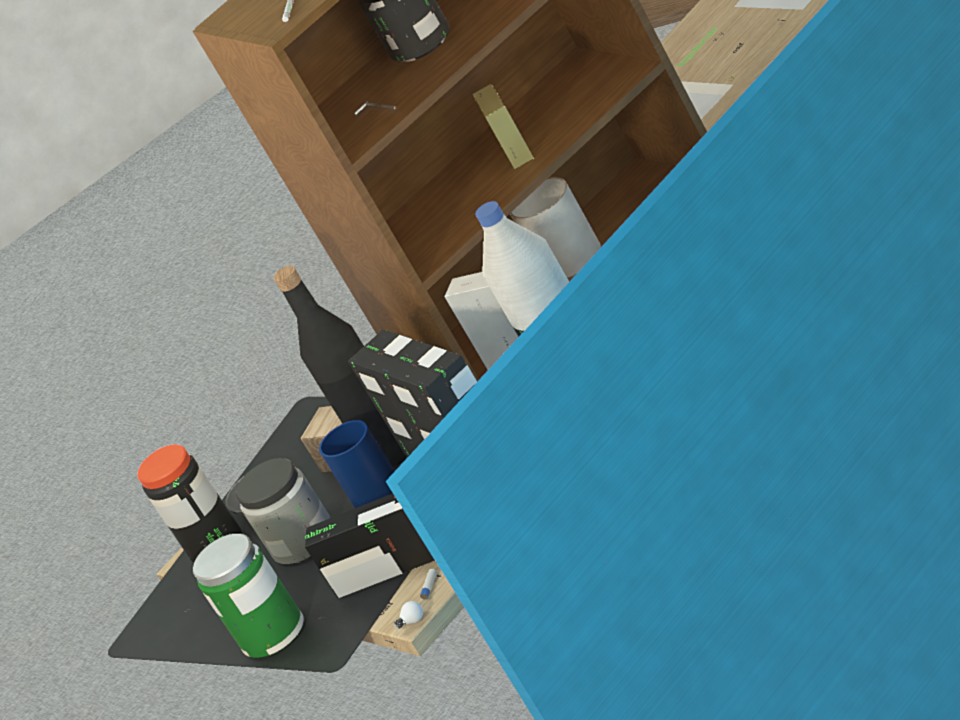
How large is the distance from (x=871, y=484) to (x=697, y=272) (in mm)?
427

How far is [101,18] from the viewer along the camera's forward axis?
7.486m

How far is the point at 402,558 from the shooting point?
4042 millimetres

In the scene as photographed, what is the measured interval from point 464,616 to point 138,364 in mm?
1460

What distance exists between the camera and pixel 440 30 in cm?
420.2

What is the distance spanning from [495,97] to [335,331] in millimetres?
377

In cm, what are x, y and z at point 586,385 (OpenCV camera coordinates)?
(12.2, 2.9, 381.1)

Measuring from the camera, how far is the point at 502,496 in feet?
12.280

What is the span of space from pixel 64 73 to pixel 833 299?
372.2 cm

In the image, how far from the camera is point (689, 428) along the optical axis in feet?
12.896

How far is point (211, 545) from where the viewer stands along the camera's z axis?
4.037 meters

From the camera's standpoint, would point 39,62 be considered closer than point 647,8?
No

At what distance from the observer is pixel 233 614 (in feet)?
13.146

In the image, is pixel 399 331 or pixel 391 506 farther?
pixel 399 331

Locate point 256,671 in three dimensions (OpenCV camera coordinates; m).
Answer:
(-0.388, 0.540, 5.758)

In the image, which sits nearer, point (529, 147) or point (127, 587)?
point (529, 147)

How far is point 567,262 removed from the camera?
438.3cm

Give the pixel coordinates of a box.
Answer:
(366,546)
